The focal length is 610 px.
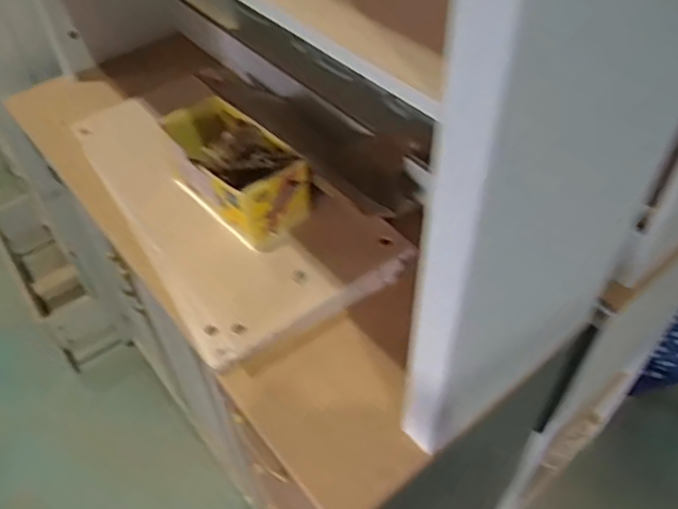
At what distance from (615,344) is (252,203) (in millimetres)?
1052

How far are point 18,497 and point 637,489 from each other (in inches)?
62.70

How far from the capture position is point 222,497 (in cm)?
153.4

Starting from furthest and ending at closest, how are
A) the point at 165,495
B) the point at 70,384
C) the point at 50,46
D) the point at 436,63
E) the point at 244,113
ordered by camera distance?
the point at 70,384 > the point at 165,495 > the point at 50,46 > the point at 244,113 > the point at 436,63

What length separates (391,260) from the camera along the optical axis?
31.88 inches

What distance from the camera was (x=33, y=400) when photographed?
1.733 metres

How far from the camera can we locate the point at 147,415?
162.1 centimetres

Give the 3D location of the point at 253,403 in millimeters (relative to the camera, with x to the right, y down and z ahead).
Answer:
(-100, 174, 711)

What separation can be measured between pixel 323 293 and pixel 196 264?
0.579 ft

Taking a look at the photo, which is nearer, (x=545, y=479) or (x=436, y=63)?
(x=436, y=63)

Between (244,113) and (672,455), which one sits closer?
(244,113)

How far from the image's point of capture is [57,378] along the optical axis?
177.2 centimetres

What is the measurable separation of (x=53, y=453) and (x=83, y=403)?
0.149 meters

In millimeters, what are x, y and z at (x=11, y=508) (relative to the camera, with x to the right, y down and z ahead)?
(-855, 662, 1558)

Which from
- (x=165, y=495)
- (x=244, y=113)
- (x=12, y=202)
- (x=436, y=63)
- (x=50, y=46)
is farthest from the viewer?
(x=12, y=202)

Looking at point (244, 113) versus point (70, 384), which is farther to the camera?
point (70, 384)

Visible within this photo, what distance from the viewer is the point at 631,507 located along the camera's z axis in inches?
60.88

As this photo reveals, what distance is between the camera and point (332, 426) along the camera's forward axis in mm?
681

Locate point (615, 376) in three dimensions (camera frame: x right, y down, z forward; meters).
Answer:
(0.662, 0.292, 1.493)

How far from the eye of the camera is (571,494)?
1.569m

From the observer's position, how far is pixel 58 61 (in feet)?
3.842

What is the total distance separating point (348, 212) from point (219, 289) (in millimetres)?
197

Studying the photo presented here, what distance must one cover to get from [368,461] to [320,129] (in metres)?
0.551
